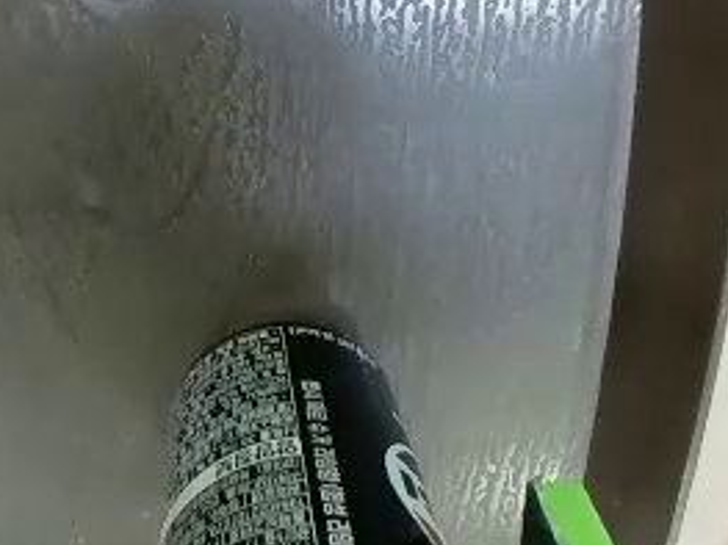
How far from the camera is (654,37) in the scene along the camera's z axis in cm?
22.1

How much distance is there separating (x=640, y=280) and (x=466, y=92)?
6.5 cm

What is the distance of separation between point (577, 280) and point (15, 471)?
0.481ft

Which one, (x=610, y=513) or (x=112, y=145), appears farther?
(x=610, y=513)

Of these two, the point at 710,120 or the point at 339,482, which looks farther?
the point at 710,120

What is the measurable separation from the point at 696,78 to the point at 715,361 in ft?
0.214

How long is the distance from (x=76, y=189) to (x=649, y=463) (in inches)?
6.17

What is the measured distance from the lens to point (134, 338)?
229 millimetres

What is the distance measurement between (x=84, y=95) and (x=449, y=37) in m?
0.080

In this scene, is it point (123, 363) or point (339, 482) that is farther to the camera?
point (123, 363)

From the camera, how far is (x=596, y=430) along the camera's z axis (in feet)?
0.848

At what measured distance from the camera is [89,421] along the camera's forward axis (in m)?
0.236

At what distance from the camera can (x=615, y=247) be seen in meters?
0.239

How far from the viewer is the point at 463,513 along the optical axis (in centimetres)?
26.3

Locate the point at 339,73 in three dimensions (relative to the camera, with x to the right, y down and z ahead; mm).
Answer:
(-5, -43, 213)

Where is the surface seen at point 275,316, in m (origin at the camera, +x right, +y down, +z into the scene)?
(-0.020, 0.010, 0.232)

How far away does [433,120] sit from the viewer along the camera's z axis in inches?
8.68

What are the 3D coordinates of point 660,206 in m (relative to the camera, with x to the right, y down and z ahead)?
(0.070, -0.015, 0.231)

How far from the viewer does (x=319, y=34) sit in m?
0.209

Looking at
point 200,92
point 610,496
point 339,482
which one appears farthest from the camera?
point 610,496

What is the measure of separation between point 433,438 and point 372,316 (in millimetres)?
39

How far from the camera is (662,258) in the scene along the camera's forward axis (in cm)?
23.3

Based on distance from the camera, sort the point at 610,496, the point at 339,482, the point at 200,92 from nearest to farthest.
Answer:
the point at 339,482
the point at 200,92
the point at 610,496
